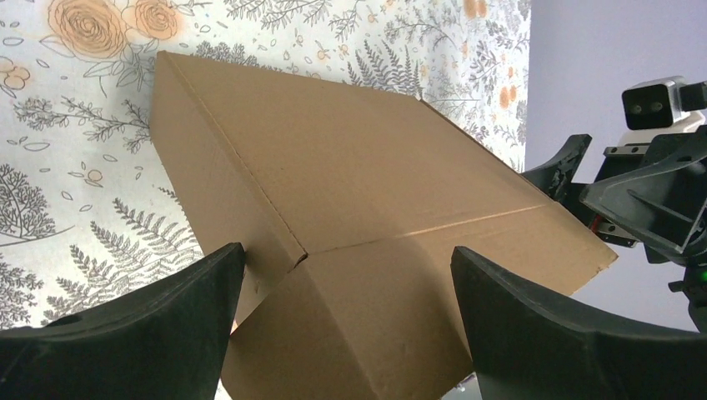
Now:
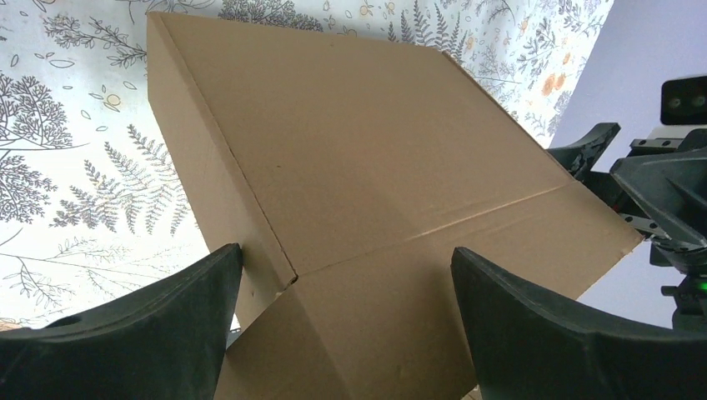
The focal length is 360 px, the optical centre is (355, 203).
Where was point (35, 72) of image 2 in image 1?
[9, 159]
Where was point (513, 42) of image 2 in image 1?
[460, 65]
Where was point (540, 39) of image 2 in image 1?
[482, 59]
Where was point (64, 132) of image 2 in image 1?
[45, 218]
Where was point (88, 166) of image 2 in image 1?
[75, 252]
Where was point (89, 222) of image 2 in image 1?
hidden
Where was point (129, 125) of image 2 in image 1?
[115, 199]
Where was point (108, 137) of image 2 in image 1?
[94, 215]
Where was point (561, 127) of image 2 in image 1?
[529, 134]
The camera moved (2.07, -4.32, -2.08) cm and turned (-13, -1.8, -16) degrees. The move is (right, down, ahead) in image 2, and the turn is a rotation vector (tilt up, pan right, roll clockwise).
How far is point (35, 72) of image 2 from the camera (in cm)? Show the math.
Same point in image 1: (9, 159)
Lens distortion: small
Corrected for the turn = (9, 159) rotated by (13, 1.8, 16) degrees = (40, -25)
Parallax in y = -25 − 72 = -97 px
Pixels from centre = -25 − 203 = -228 px
Depth = (focal length × move down − pixels from centre × move ahead) ÷ parallax = (360 × (-4.32) − (-228) × (-2.08)) ÷ (-97) = (-1555.2 − 474.24) ÷ (-97) = -2029.44 ÷ (-97) = 20.9 cm
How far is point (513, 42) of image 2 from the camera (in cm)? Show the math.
Same point in image 1: (460, 65)
Lens distortion: small
Corrected for the turn = (460, 65) rotated by (13, 1.8, 16) degrees = (536, 2)
Parallax in y = 2 − 42 = -40 px
Pixels from centre = 2 − 203 = -201 px
Depth = (focal length × move down − pixels from centre × move ahead) ÷ parallax = (360 × (-4.32) − (-201) × (-2.08)) ÷ (-40) = (-1555.2 − 418.08) ÷ (-40) = -1973.28 ÷ (-40) = 49.3 cm
